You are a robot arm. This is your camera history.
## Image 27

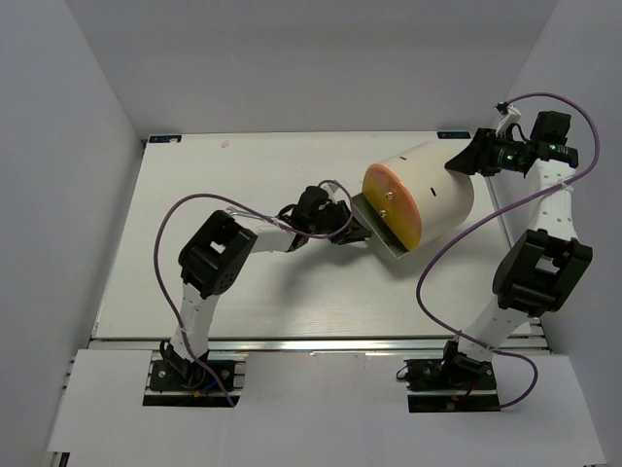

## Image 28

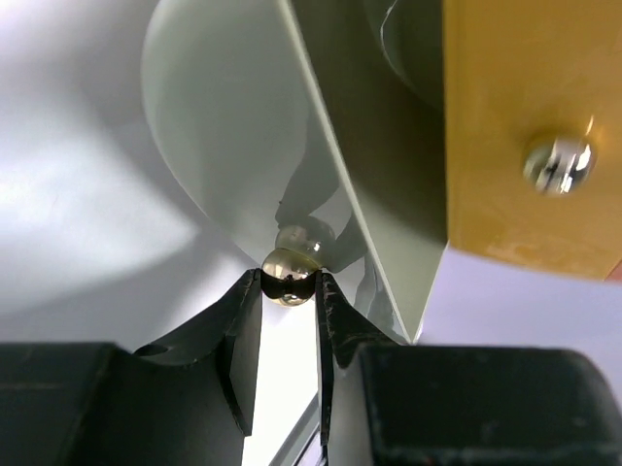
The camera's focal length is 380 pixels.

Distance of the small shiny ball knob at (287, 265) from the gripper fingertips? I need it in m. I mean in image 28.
0.010 m
